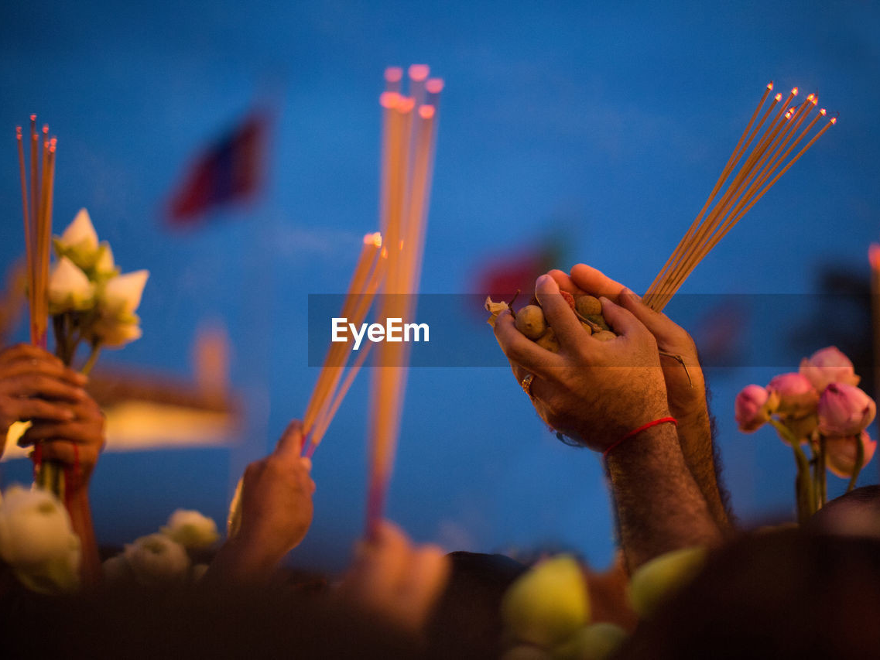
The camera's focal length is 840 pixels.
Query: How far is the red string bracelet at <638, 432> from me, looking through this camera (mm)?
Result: 636 mm
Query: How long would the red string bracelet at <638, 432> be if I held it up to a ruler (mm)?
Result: 61 mm
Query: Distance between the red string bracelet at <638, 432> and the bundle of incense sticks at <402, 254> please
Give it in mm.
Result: 222 mm
